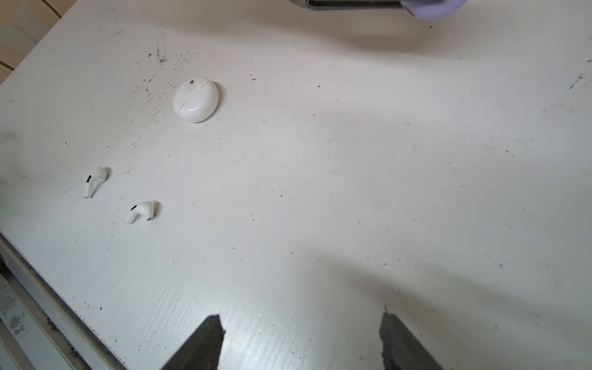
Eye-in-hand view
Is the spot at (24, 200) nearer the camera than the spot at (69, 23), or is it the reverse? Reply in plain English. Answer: The spot at (24, 200), I think.
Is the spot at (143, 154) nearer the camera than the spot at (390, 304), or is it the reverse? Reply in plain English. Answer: The spot at (390, 304), I think.
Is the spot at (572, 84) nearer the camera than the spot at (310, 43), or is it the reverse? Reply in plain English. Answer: The spot at (572, 84), I think.
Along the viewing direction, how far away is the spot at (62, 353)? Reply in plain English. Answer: Depth: 20.6 cm.
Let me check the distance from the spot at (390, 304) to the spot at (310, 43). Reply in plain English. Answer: Around 24.8 cm.
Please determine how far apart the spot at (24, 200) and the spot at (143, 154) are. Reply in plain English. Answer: That's roughly 16.6 cm.
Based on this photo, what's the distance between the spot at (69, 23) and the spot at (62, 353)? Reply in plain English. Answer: Estimated: 53.4 cm.
